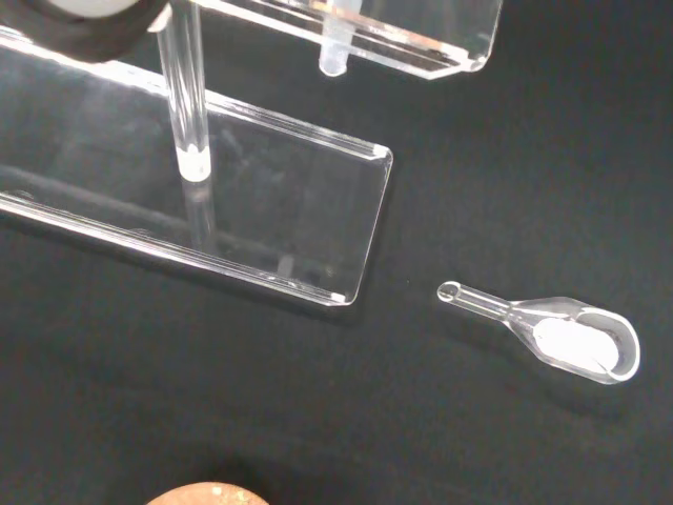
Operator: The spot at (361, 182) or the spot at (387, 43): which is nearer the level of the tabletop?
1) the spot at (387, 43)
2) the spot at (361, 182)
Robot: 2)
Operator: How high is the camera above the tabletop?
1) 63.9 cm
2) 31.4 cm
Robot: 2)
